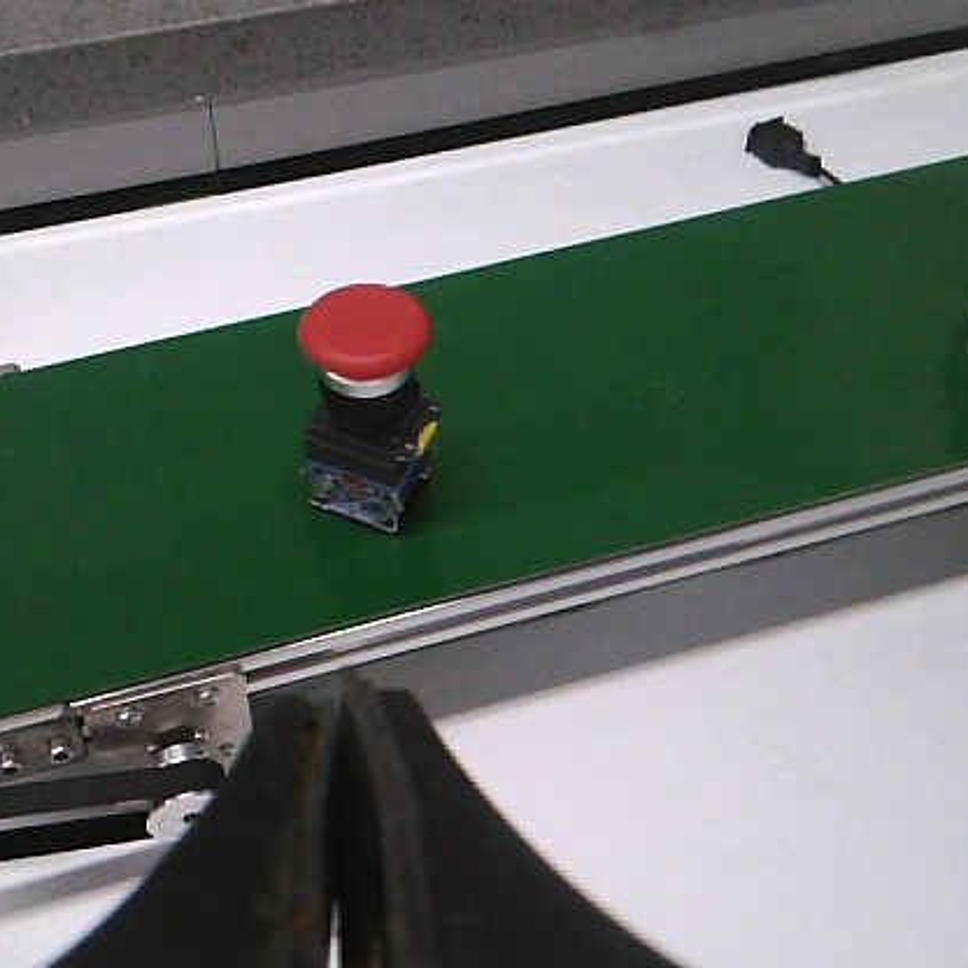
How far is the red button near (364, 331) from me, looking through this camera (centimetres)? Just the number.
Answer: 31.8
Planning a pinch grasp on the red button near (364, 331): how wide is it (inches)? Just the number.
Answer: 1.5
